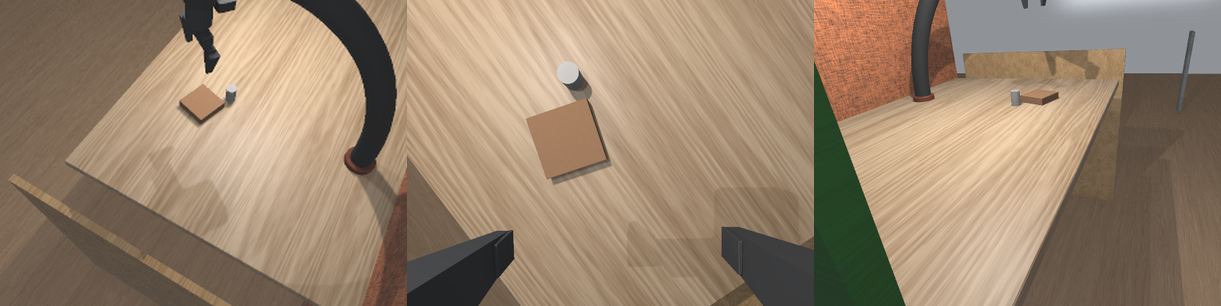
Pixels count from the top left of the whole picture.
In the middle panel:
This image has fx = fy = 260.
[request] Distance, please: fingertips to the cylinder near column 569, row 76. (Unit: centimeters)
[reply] 31.3 centimeters
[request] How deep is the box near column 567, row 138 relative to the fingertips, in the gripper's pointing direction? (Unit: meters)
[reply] 0.297 meters
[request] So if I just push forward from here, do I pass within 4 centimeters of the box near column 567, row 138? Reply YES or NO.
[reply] NO
